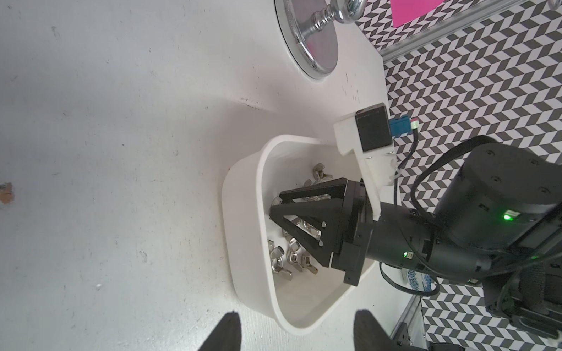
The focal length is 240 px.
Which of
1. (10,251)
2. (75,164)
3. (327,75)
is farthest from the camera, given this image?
(327,75)

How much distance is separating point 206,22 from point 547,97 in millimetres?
788

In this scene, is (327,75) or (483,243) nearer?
(483,243)

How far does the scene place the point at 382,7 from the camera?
594 millimetres

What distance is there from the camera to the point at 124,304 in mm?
161

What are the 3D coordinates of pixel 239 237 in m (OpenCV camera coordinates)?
(-0.035, 0.050, 0.202)

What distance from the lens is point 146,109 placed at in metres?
0.188

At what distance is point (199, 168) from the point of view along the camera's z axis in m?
0.217

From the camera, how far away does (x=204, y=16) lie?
246 millimetres

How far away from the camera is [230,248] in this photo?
0.216 metres

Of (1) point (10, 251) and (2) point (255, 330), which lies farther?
(2) point (255, 330)

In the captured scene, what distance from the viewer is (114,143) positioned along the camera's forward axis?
169mm

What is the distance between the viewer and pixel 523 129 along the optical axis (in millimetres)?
600

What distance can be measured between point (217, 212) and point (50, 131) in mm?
127

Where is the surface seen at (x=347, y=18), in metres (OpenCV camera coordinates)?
(0.098, -0.214, 0.351)

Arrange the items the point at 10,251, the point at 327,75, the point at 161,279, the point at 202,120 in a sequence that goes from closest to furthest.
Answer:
the point at 10,251 → the point at 161,279 → the point at 202,120 → the point at 327,75

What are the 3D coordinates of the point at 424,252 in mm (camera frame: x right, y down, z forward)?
(130, 66, 215)

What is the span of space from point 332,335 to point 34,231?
350mm

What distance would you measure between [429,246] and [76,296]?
26.7 cm

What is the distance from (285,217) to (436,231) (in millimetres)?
142

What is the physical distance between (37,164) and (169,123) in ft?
0.282

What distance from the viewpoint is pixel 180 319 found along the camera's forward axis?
0.187 m

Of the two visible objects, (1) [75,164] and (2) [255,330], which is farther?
(2) [255,330]
